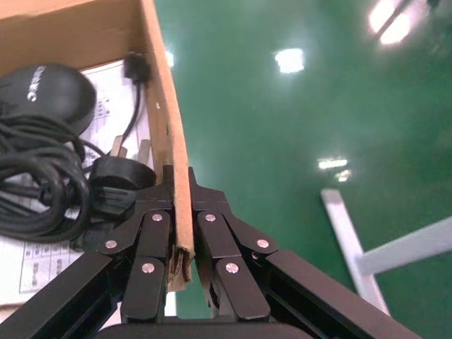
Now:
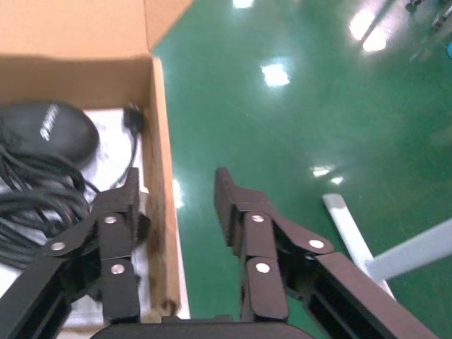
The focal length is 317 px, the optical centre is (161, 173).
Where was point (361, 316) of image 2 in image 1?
on the gripper
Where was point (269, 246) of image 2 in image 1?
on the gripper
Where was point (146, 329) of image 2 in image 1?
on the gripper
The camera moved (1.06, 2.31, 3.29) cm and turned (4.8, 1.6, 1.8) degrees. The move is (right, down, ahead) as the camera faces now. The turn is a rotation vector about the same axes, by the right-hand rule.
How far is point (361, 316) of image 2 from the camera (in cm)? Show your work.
In image 1: it moves with the camera, so can't triangulate
Depth: about 7.7 cm
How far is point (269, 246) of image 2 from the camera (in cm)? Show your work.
In image 1: it moves with the camera, so can't triangulate
Depth: about 9.7 cm
